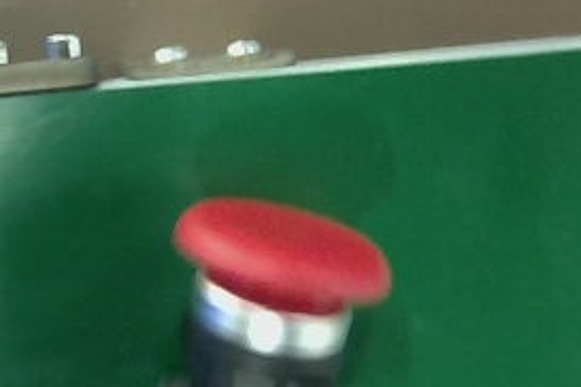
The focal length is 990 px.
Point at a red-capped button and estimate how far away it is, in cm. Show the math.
Pixel: (284, 258)
Endpoints: (181, 219), (384, 295)
Apparent size = √((384 - 181)² + (295 - 219)²) = 217 px
Real size ≈ 4.5 cm
Depth = focal length · real size / apparent size = 990 · 4.5 / 217 = 20.5 cm
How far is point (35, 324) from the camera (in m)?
0.226
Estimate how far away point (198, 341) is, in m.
0.211
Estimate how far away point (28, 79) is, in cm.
22.3
